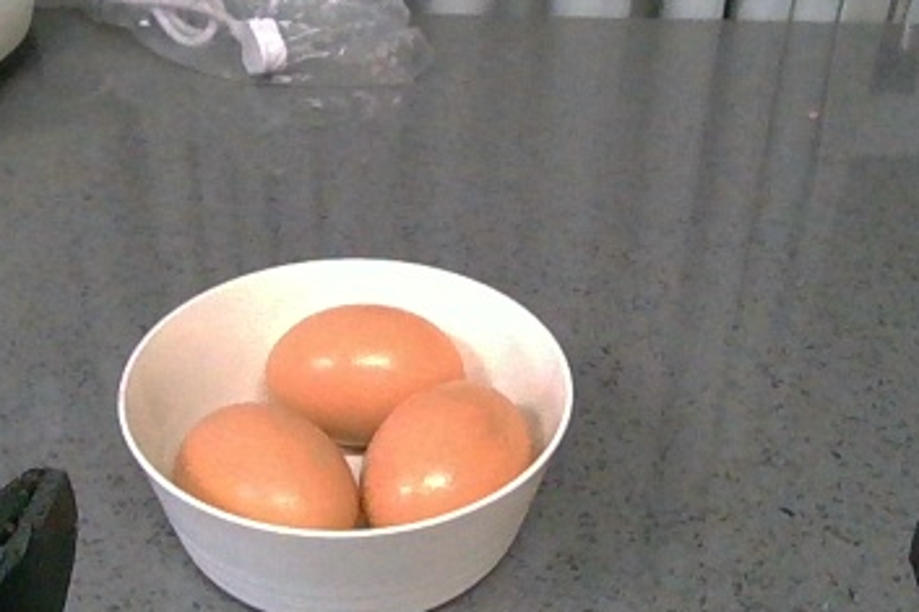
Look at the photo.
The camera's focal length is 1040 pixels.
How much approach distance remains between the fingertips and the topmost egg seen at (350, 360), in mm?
166
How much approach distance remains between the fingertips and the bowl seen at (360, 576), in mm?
96
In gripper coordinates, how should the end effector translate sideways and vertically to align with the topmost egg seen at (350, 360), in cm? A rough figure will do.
2 to the left; 10 down
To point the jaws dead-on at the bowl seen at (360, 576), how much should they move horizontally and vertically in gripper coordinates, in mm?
16 to the left; 110 down
